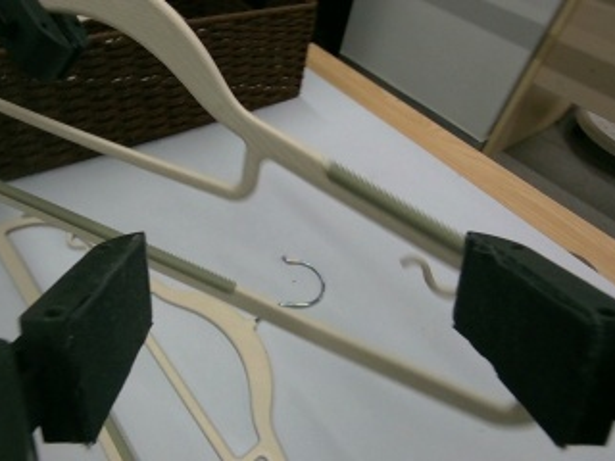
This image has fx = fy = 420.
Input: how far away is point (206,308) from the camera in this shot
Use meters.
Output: 0.322 m.
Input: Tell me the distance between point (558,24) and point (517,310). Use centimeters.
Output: 149.8 cm.
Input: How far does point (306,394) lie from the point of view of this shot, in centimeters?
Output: 29.3 cm.
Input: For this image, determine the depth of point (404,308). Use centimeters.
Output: 35.7 cm.
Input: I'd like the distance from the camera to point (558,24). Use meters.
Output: 1.270 m.
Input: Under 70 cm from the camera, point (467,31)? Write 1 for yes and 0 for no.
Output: 0
